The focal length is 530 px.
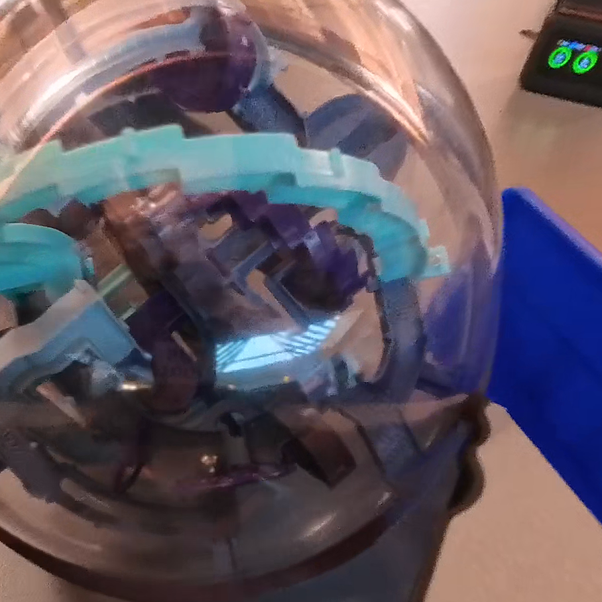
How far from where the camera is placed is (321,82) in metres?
0.113

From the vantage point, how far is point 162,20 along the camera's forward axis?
109 millimetres

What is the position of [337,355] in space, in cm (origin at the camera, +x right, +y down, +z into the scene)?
(0.6, 1.1, 10.5)

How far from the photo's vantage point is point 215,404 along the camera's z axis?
0.317 feet

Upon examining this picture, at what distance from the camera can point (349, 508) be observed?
0.109 metres

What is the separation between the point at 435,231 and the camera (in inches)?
4.57

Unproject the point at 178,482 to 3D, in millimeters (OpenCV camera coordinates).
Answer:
(-23, 35, 97)

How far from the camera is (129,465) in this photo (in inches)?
3.72

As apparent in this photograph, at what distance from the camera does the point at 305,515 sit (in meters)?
0.105

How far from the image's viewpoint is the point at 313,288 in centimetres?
10.4

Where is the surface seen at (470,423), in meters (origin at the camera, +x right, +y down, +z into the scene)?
(0.035, 0.028, 0.121)

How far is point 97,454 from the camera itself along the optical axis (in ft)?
0.306
